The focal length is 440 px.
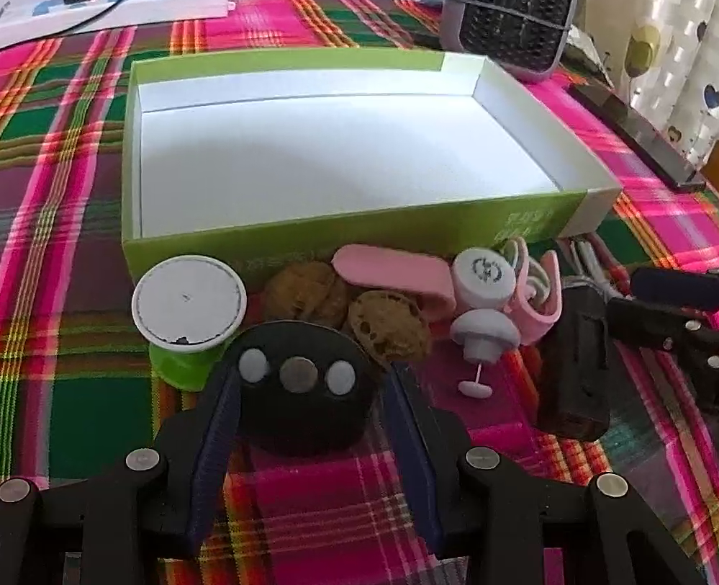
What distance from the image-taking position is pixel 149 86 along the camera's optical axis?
0.213m

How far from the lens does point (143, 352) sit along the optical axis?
0.462ft

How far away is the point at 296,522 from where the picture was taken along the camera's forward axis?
119mm

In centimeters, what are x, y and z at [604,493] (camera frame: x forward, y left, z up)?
(6.9, -4.7, -3.8)

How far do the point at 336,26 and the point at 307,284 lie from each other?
1.138 ft

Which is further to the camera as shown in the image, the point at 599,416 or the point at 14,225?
the point at 14,225

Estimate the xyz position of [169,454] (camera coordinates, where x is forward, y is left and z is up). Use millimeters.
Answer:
(78, 37, -33)

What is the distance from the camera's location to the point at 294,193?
20.4 cm

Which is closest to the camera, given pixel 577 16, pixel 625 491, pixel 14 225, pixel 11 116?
pixel 625 491

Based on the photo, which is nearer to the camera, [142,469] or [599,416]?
[142,469]

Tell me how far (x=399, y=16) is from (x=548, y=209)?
14.45 inches

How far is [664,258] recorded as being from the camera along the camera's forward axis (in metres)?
0.238

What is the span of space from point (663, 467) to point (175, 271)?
0.681 ft

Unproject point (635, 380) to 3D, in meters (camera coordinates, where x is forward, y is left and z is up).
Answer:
(0.175, -0.129, -0.042)

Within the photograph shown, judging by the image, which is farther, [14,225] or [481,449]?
[14,225]

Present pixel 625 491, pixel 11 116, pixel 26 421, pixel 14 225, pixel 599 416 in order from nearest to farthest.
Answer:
pixel 625 491 < pixel 26 421 < pixel 599 416 < pixel 14 225 < pixel 11 116

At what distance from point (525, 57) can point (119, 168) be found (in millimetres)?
339

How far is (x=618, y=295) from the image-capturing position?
0.623 feet

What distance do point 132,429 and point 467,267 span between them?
134mm

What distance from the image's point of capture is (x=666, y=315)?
15.7 cm

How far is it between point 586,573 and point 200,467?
7.4 centimetres

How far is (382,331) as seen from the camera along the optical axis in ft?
0.451

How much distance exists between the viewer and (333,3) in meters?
0.429
